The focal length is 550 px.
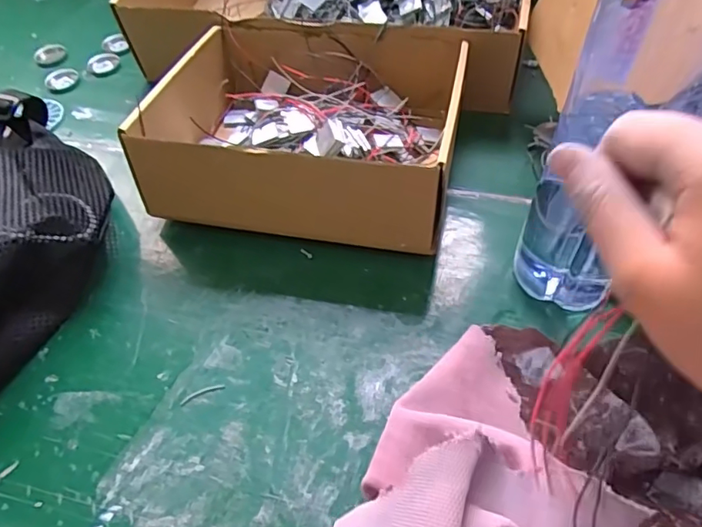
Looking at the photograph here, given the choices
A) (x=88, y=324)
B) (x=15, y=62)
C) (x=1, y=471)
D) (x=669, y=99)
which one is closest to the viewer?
(x=669, y=99)

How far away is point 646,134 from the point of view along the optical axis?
0.530 feet

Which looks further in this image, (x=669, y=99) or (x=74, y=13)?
(x=74, y=13)

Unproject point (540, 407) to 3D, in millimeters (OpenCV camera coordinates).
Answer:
(102, 78, 294)

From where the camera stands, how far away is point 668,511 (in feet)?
0.857

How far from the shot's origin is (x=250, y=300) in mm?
353

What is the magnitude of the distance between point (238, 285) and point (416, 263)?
0.389 ft

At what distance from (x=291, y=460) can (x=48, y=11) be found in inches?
24.32

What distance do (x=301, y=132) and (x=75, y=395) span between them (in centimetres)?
23.0

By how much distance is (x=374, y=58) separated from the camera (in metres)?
0.437

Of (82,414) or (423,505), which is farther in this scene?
(82,414)

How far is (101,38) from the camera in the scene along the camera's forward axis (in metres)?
0.588

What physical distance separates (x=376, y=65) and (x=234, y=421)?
0.965ft

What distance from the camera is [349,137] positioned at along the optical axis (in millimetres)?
384

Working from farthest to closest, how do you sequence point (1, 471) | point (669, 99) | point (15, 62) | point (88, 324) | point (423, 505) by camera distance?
point (15, 62) > point (88, 324) > point (1, 471) > point (669, 99) > point (423, 505)

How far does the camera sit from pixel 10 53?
1.946 ft

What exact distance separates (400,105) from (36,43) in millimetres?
429

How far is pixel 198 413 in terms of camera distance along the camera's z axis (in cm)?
31.0

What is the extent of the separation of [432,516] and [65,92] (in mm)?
530

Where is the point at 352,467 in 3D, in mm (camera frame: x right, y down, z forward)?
(1, 107, 287)

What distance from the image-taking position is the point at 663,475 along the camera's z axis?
0.268 metres

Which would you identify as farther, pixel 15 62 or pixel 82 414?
pixel 15 62

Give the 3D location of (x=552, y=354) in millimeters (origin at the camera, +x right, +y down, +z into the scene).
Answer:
(113, 51, 307)
